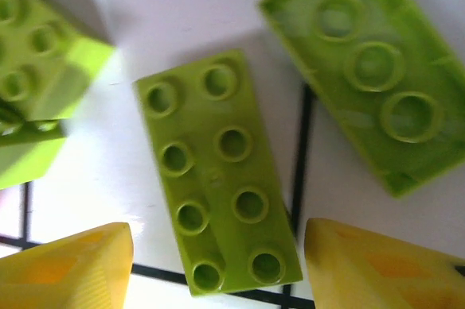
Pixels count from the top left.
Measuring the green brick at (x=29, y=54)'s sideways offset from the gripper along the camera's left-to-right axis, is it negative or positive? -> negative
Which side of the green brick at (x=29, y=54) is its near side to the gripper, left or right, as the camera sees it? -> right
